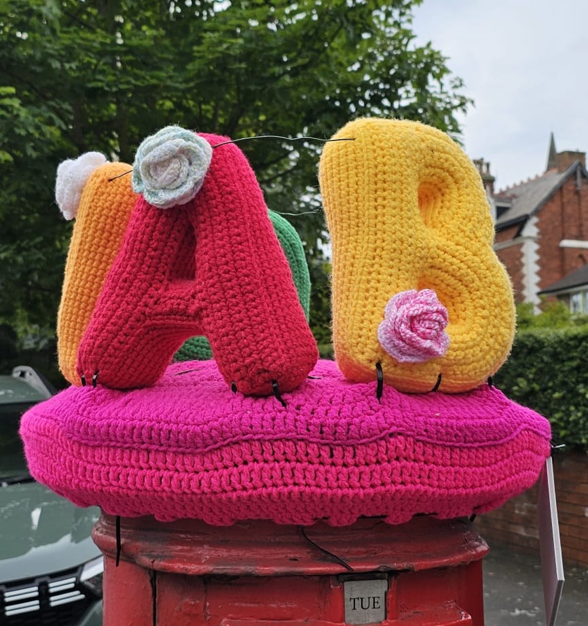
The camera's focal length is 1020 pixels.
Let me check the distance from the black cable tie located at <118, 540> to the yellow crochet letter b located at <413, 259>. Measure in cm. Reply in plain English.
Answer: Best guess: 47.2 cm.
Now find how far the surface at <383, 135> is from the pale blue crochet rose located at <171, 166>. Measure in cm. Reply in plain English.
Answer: Roughly 24.3 cm in a straight line.
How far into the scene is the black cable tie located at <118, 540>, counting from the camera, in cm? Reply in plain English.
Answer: Roughly 118.8 cm.
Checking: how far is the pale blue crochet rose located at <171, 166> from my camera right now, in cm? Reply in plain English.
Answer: Depth: 110.3 cm.
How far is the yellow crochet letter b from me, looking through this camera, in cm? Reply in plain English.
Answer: Roughly 112.6 cm from the viewpoint.
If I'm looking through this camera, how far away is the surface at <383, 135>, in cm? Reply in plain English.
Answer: About 115.2 cm.
